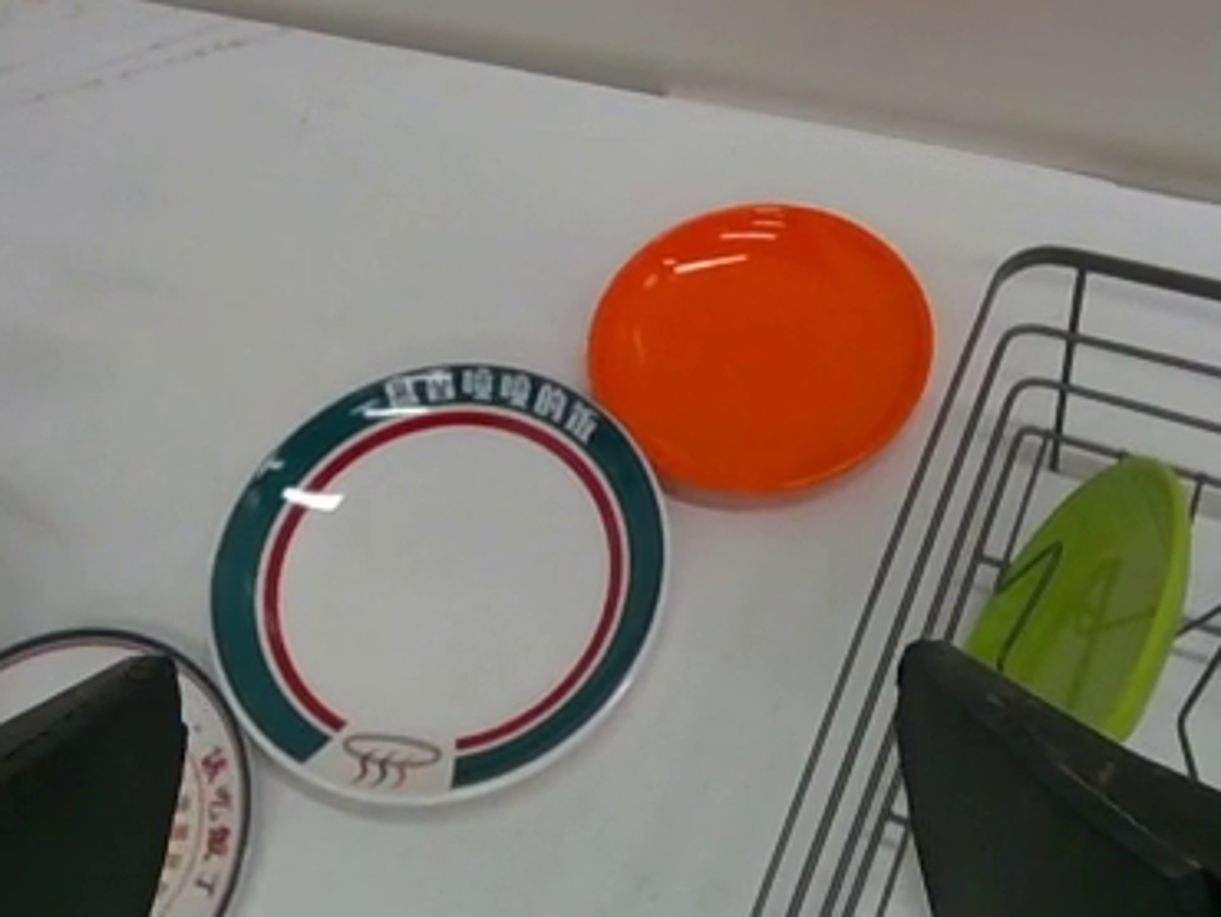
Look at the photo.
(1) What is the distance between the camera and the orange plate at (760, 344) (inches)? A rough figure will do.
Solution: The camera is 23 in from the orange plate at (760, 344).
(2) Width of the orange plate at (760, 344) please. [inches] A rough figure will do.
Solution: 6 in
